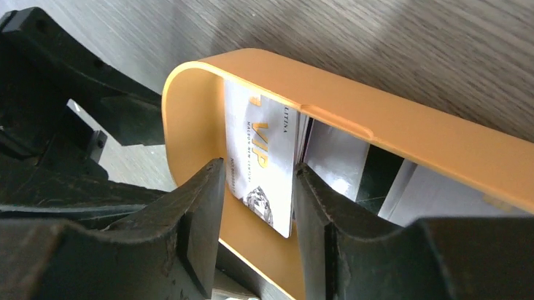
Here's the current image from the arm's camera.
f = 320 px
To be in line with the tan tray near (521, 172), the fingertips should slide 7.3 centimeters to the right.
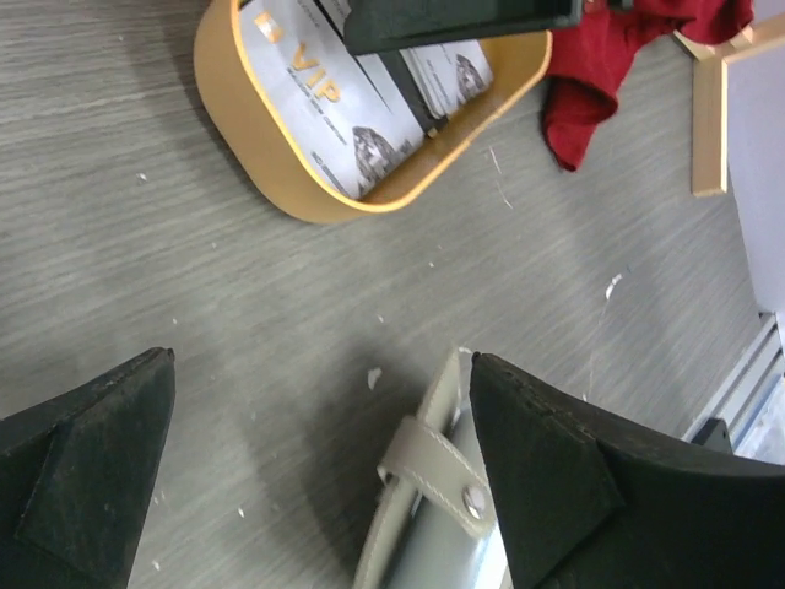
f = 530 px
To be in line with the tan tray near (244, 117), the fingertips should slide 2.7 centimeters to the left.
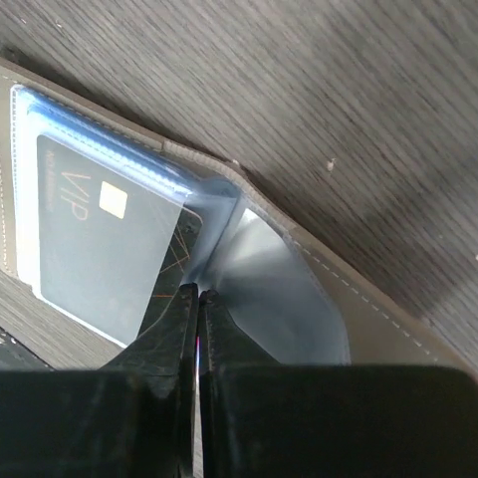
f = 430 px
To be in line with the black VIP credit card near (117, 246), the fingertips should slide 2.6 centimeters to the left.
